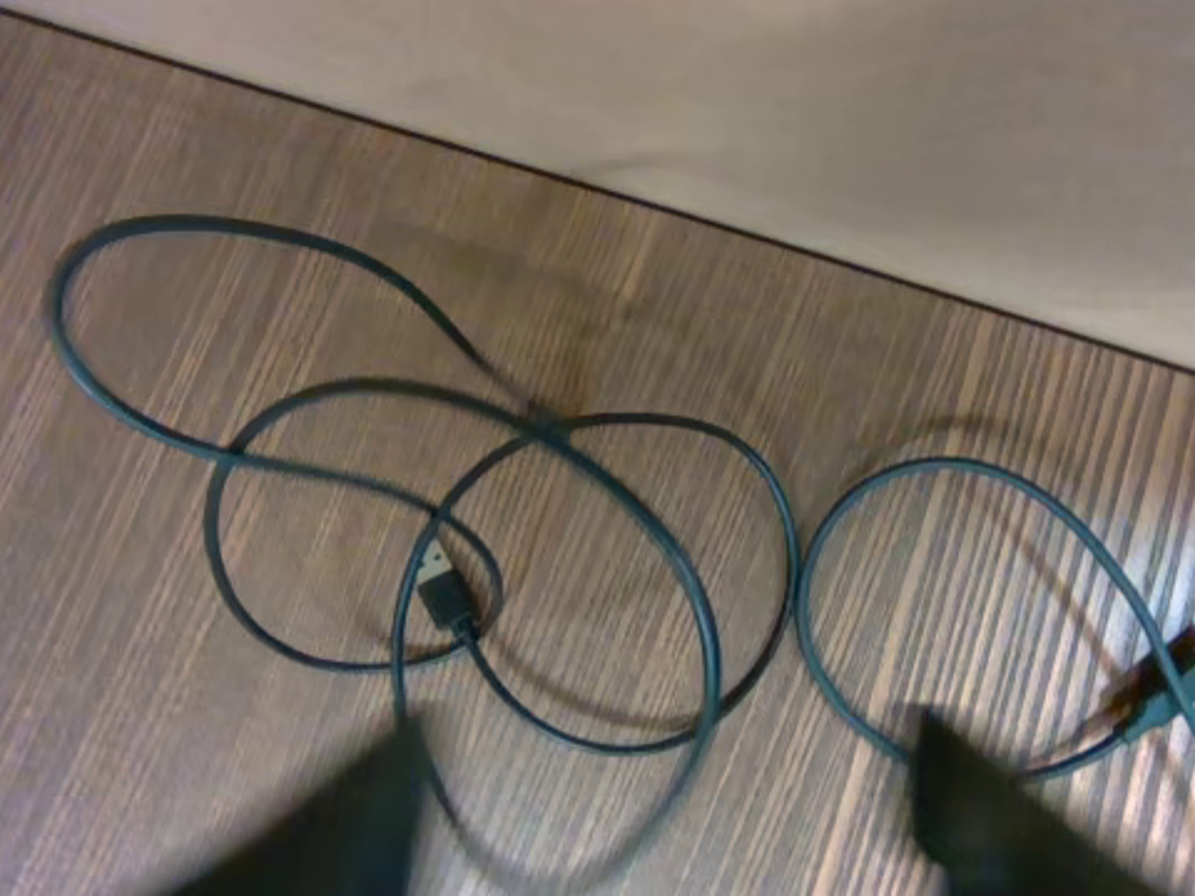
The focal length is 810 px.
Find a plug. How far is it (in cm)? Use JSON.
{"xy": [444, 588], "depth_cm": 27.8}
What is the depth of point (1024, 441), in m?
0.28
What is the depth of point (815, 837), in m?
0.26
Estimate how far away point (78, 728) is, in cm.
27.8
